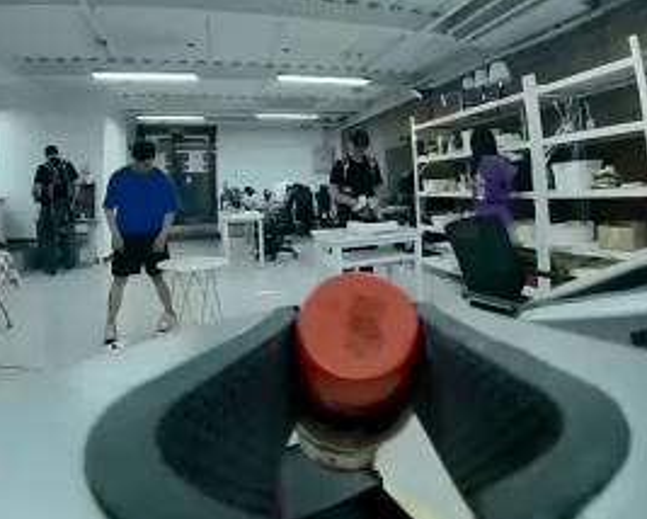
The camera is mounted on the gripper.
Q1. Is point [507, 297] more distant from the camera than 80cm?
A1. yes

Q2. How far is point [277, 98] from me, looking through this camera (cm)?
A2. 479.2cm.

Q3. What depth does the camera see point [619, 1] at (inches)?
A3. Around 77.1in.

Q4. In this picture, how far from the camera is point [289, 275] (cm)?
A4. About 491.7cm.

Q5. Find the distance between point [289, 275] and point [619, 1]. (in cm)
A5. Roughly 468.7cm.

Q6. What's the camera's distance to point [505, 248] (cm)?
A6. Around 200.1cm.

